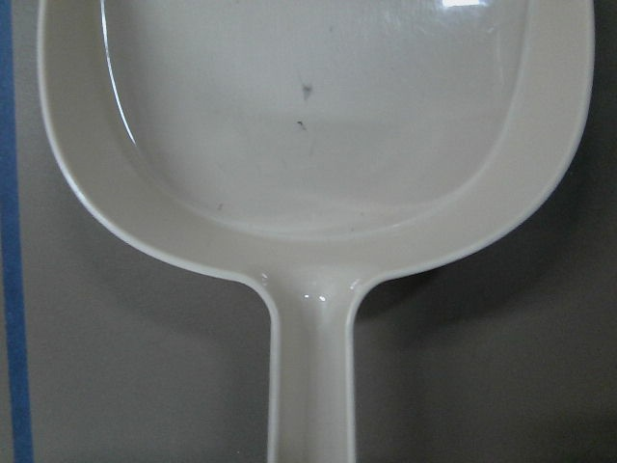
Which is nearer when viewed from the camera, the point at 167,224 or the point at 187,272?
the point at 167,224

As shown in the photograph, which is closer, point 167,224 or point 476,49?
point 167,224

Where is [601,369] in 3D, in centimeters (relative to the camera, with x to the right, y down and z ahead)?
(14.5, 6.7, 22.1)

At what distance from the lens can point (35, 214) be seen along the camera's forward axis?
0.221m

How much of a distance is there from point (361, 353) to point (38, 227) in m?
0.171

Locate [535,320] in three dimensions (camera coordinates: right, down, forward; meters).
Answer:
(0.112, 0.043, 0.221)

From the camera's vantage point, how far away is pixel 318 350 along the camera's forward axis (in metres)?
0.161

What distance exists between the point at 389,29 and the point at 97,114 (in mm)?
146

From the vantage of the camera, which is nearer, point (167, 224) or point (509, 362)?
point (167, 224)

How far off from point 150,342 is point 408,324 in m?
0.127

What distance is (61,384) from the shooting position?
0.222 m

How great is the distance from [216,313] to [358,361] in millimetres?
74

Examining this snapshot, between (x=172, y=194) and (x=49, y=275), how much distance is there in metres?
0.073

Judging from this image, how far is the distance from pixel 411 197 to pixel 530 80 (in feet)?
0.261

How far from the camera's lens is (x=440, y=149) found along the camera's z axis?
21.9 centimetres

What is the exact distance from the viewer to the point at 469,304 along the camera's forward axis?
22.1 centimetres

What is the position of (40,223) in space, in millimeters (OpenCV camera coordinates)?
(-132, -5, 221)

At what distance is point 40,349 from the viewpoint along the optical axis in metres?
0.222

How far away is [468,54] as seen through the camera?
0.718 ft

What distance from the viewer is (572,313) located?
0.726ft

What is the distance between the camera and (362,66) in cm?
21.9
